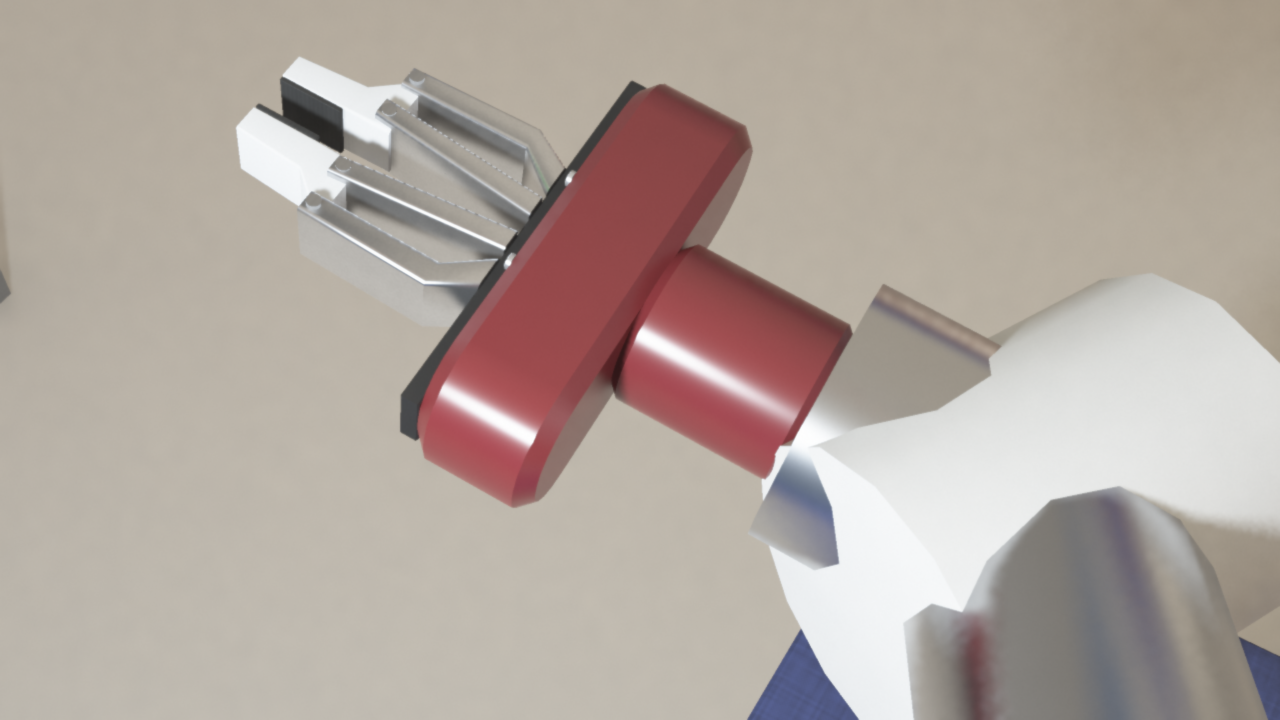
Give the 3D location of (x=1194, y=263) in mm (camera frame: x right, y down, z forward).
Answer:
(582, -101, 1753)

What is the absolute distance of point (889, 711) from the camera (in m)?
0.465

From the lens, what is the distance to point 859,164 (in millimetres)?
1827

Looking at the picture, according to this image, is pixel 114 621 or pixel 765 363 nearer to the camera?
pixel 765 363

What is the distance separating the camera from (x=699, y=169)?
1.578 ft

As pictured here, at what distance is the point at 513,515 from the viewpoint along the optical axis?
5.078 feet

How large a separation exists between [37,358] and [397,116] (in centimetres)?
126.7

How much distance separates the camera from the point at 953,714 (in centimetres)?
37.8

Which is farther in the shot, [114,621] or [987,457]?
[114,621]

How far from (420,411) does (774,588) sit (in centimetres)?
109.0

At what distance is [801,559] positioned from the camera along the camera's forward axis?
0.467 m

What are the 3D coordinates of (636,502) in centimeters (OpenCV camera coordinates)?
(-0.3, 13.3, 155.9)

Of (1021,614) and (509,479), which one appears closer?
(1021,614)

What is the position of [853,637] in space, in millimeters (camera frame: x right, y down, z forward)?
(59, 77, 465)

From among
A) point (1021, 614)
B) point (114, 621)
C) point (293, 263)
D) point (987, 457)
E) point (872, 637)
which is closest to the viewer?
point (1021, 614)

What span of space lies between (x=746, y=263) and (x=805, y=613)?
1.262m

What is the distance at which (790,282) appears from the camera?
1.724m

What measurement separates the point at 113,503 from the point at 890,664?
1.228m

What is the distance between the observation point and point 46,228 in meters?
1.744

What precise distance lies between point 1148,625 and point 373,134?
0.855ft

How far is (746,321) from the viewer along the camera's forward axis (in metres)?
0.458

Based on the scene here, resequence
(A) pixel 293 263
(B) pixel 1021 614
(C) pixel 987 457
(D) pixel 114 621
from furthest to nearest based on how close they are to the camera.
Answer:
1. (A) pixel 293 263
2. (D) pixel 114 621
3. (C) pixel 987 457
4. (B) pixel 1021 614

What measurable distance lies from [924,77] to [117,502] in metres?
0.998
